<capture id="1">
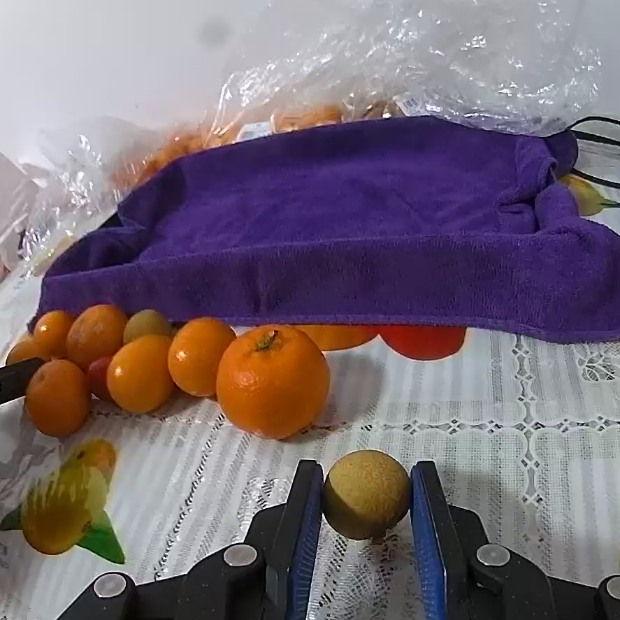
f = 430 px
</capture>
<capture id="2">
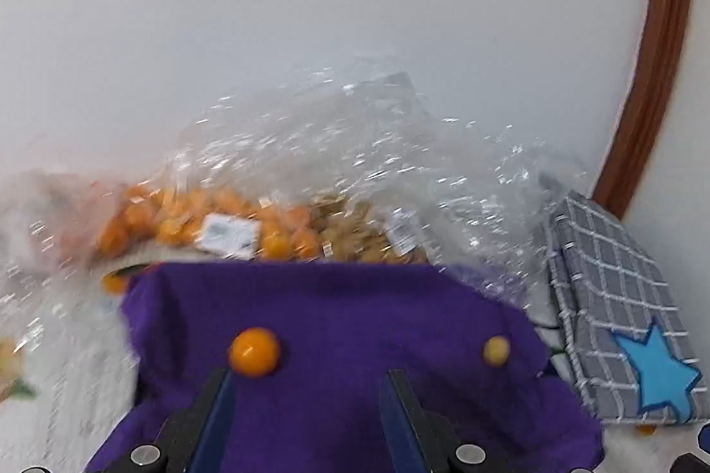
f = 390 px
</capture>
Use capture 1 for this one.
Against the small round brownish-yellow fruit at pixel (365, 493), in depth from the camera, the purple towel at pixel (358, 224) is farther.
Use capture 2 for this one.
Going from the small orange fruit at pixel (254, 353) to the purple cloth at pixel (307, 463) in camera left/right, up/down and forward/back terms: 3.7 cm to the right, 6.8 cm down and 3.4 cm back.
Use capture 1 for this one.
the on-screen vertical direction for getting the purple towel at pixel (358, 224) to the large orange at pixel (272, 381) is down
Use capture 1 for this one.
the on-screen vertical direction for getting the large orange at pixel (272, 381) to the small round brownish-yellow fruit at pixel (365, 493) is down
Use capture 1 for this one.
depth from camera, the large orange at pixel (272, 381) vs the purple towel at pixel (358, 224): closer
